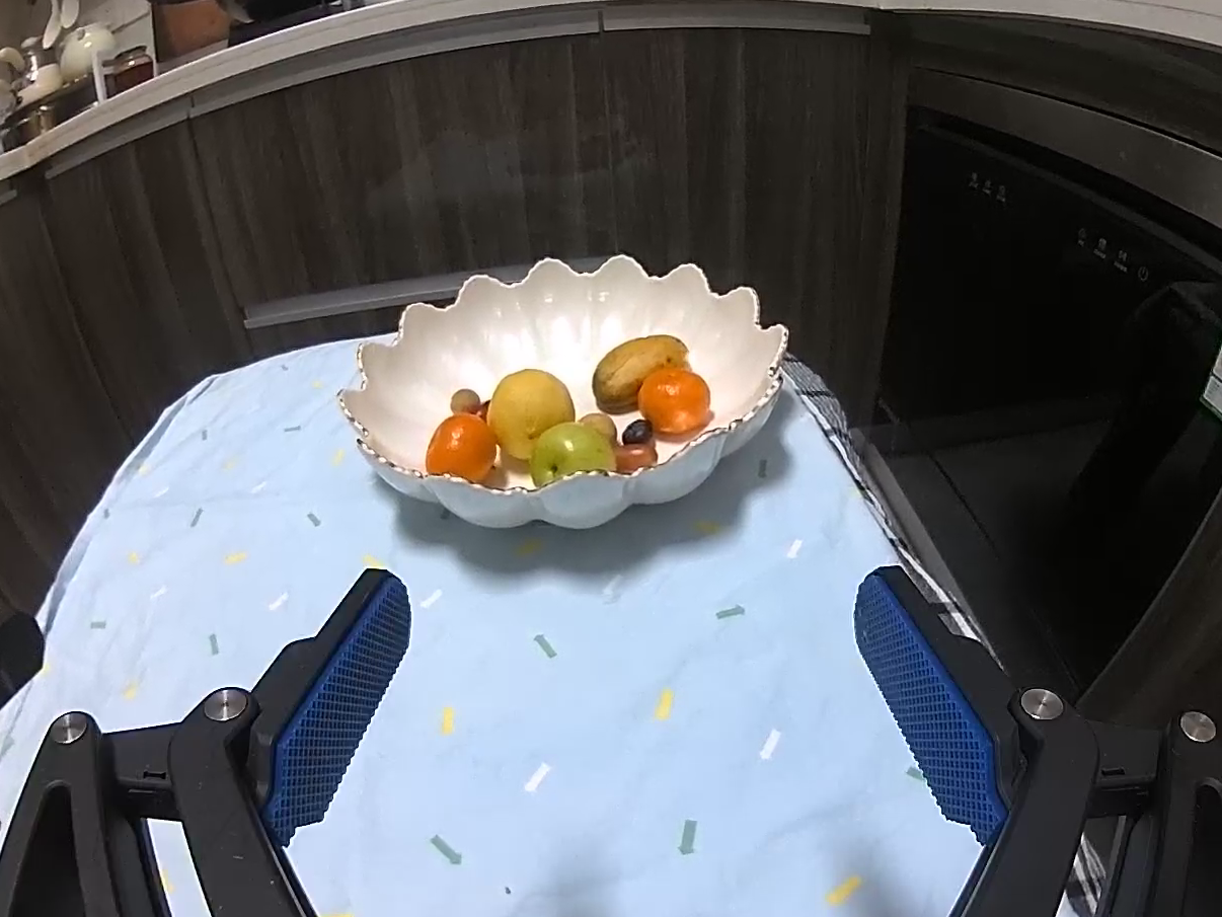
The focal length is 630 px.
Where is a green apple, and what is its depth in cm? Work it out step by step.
Position in the image: (568, 450)
Edges: (528, 460), (612, 442)
Size in pixels = sqrt((612 - 528)^2 + (460 - 442)^2) = 86 px
Actual size ≈ 4.7 cm
Distance from the camera = focal length * actual size / size in pixels = 630 * 4.7 / 86 = 34.4 cm
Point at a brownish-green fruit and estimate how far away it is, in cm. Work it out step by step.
Position in the image: (632, 367)
Edges: (596, 402), (675, 337)
Size in pixels = sqrt((675 - 596)^2 + (402 - 337)^2) = 102 px
Actual size ≈ 7.3 cm
Distance from the camera = focal length * actual size / size in pixels = 630 * 7.3 / 102 = 45.1 cm
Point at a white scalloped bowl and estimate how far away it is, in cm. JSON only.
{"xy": [521, 321], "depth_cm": 50.4}
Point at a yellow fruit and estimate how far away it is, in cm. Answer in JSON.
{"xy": [528, 407], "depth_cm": 36.4}
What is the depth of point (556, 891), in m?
0.179
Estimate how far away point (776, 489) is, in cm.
35.9
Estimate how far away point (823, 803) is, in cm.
20.1
